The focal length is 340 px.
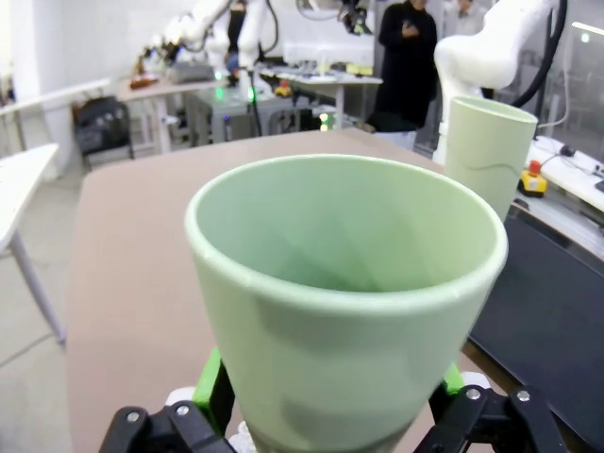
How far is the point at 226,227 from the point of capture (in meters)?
0.089

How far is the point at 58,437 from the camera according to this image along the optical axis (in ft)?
2.613

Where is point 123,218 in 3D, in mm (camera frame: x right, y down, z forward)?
(-227, -17, 399)

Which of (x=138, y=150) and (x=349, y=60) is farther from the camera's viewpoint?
(x=138, y=150)

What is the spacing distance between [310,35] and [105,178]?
189.3cm

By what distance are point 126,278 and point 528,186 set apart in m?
0.985

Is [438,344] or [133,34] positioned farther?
[133,34]

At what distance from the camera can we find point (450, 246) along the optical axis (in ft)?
0.289

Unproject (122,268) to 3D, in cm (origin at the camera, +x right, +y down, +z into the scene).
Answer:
(-18.0, 3.7, 31.3)

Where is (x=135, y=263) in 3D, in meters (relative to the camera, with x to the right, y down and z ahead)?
(-0.168, 0.032, 0.321)

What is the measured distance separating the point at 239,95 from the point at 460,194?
6.958 ft

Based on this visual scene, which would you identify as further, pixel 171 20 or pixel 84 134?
pixel 171 20

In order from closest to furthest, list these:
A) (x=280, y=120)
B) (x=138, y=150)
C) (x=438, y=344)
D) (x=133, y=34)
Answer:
(x=438, y=344) < (x=280, y=120) < (x=138, y=150) < (x=133, y=34)

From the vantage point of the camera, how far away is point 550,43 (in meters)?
0.530

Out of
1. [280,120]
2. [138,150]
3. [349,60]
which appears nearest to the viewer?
[349,60]

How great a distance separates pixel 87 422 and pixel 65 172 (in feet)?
11.732

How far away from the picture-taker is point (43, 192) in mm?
2492

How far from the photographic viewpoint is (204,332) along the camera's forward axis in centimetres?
25.1

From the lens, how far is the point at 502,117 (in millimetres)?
233

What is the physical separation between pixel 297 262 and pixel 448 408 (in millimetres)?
65

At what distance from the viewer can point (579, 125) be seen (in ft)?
4.360

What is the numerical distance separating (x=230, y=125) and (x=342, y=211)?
208.2 cm

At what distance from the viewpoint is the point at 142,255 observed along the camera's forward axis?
333mm
